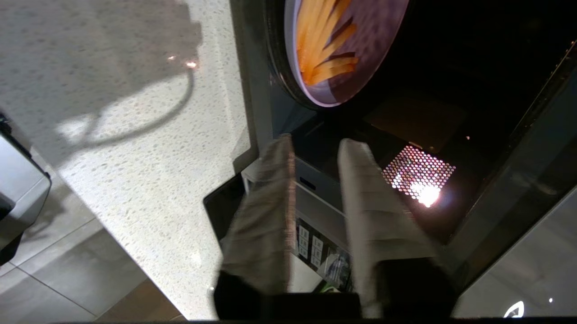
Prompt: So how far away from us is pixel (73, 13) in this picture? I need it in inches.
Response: 7.5 in

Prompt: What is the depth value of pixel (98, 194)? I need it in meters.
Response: 0.266 m

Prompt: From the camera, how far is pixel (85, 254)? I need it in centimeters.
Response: 131.5 cm

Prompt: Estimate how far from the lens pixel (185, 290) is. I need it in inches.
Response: 17.9 in

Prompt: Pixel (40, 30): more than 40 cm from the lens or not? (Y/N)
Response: N

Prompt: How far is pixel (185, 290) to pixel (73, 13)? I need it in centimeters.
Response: 39.3 cm

